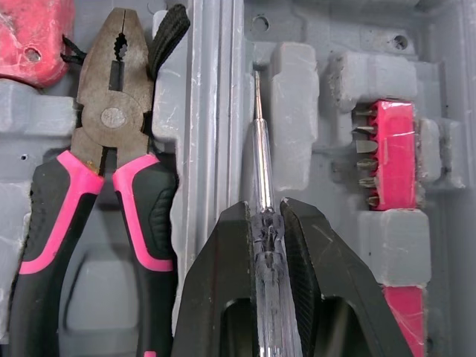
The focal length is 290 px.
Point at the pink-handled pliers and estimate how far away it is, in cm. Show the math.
Position in the image: (116, 88)
Endpoints: (33, 182), (175, 182)
Size in pixels = 175 - 33 = 142 px
Actual size ≈ 4.9 cm
Depth = focal length · actual size / size in pixels = 290 · 4.9 / 142 = 10.0 cm
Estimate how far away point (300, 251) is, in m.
0.07
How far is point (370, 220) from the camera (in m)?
0.12
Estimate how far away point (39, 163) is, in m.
0.11
